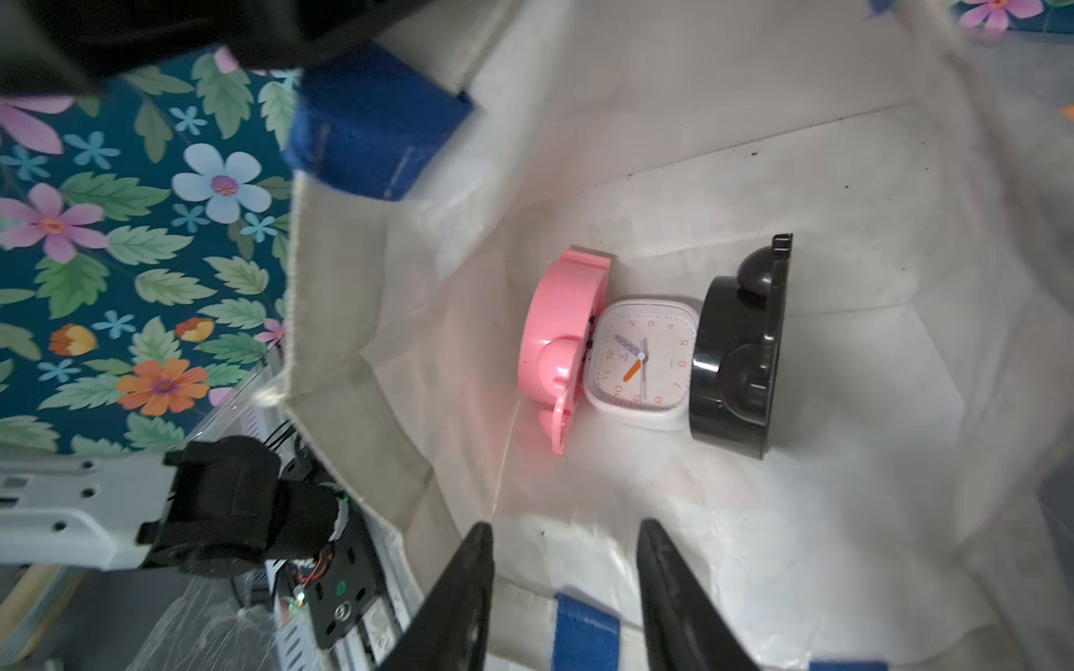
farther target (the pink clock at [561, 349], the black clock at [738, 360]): The pink clock.
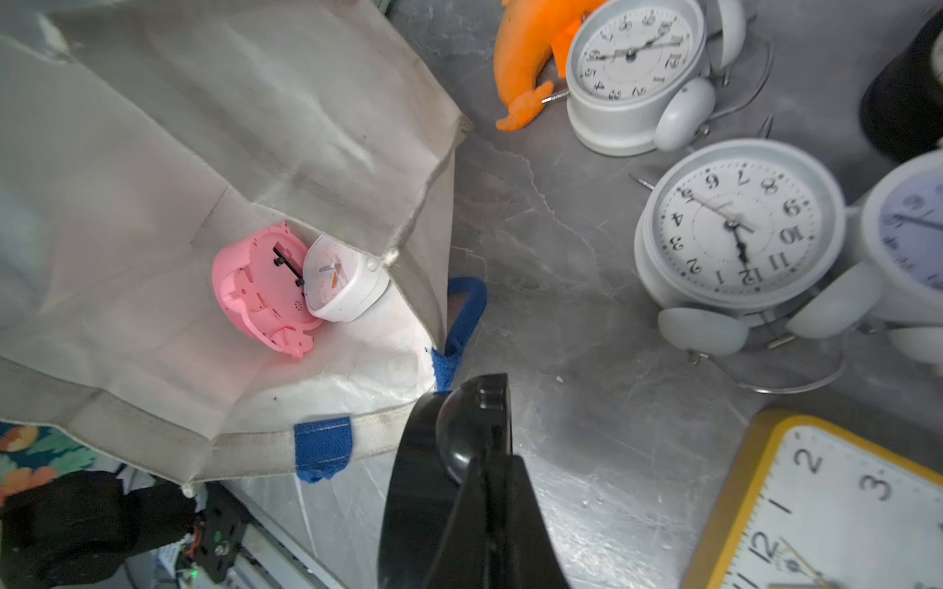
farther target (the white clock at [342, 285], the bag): The white clock.
